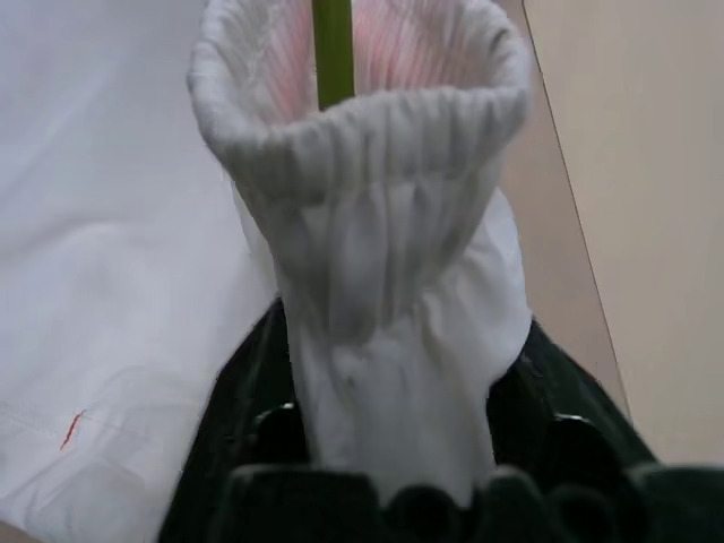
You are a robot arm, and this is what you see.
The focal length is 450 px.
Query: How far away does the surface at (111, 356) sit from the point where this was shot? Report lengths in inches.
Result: 6.9 in
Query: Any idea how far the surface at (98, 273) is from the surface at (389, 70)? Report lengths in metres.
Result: 0.155 m
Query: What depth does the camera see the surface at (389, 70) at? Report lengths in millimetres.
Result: 77 mm
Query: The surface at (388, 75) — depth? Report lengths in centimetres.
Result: 7.7 cm
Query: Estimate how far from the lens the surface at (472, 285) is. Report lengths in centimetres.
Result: 6.3 cm
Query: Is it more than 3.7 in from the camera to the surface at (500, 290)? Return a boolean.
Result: false
